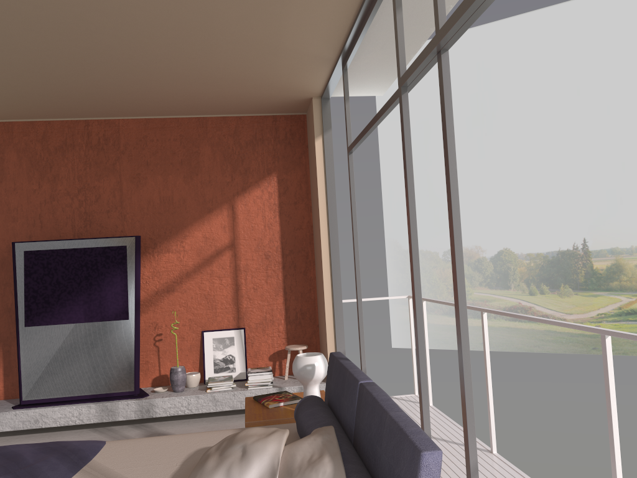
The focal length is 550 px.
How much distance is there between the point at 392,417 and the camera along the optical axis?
6.01 feet

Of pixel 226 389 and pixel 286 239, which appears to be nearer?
pixel 226 389

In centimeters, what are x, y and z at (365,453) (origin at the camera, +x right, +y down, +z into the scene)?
(18, 81, 209)

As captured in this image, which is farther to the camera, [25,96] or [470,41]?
[470,41]

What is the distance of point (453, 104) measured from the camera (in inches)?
873

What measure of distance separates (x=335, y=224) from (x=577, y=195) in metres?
16.9

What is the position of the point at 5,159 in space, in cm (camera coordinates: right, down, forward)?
(-327, -83, 575)

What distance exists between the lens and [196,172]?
19.7 feet

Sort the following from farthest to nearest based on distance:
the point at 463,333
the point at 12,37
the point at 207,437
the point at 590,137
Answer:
the point at 590,137 > the point at 12,37 > the point at 207,437 > the point at 463,333

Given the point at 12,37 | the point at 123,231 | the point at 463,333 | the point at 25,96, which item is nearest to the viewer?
the point at 463,333

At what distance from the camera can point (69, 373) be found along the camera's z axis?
5282 millimetres

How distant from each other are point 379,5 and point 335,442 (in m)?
2.69

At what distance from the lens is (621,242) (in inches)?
749

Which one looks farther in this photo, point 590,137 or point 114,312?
point 590,137

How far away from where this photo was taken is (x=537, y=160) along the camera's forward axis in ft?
67.2

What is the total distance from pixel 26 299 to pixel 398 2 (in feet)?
14.5

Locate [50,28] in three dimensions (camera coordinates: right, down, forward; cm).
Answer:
(-181, -142, 372)

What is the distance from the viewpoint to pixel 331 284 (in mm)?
5546

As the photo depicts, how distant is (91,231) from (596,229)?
59.9 feet

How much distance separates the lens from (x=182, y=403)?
5.30m

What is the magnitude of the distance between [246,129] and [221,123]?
0.28 meters

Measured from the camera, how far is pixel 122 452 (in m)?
2.81

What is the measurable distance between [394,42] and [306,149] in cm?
205
